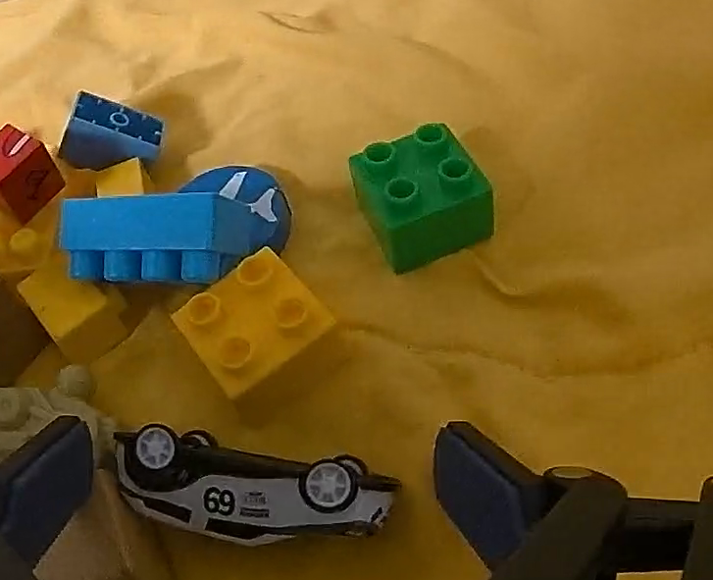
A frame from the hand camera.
Along the camera's viewing axis, the spot at x=471, y=18 is 26 centimeters out.
The spot at x=154, y=342 sits 20 centimeters from the camera.
Of the spot at x=300, y=207 and the spot at x=424, y=406, the one nearer the lens is the spot at x=424, y=406.
The distance between the lens and the spot at x=540, y=266 is 19 centimeters.
Seen from the camera, of the spot at x=288, y=360 and the spot at x=641, y=520 the further one is the spot at x=288, y=360.
